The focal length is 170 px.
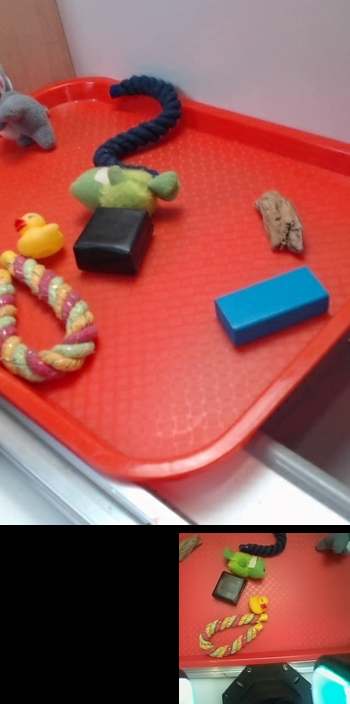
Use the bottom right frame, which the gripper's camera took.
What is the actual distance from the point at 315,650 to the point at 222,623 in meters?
0.17

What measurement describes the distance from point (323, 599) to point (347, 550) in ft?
0.29

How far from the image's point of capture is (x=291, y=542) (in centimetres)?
30.6

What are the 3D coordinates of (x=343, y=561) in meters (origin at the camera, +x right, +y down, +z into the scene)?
(0.149, -0.108, 0.311)

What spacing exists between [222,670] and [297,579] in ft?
0.69

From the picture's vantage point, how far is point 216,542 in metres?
0.30

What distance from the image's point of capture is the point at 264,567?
26.7 cm

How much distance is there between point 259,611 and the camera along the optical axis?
26.7cm

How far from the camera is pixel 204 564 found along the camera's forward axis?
291 mm

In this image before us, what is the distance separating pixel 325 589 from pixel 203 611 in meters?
0.22

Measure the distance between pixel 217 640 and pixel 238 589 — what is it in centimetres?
9.4

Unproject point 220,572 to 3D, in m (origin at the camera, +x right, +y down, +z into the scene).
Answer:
(-0.079, -0.083, 0.292)

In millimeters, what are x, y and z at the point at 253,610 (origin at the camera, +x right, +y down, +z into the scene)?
(-17, -14, 268)

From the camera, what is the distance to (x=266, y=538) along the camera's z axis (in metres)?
0.30

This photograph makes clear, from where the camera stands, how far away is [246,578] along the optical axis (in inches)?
11.54

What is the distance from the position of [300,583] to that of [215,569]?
0.16 m

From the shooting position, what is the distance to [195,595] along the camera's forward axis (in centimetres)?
28.5

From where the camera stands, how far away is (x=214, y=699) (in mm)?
274
